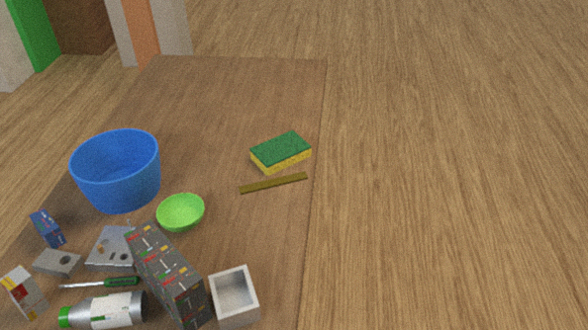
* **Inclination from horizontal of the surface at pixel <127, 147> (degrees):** 81
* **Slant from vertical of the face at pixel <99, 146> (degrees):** 6
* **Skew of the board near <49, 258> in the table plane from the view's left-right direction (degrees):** 15
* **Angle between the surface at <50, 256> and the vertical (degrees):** 90
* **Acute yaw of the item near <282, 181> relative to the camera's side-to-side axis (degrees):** 17
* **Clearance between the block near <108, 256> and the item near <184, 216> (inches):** 0.8
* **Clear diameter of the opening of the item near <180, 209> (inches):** 3.2
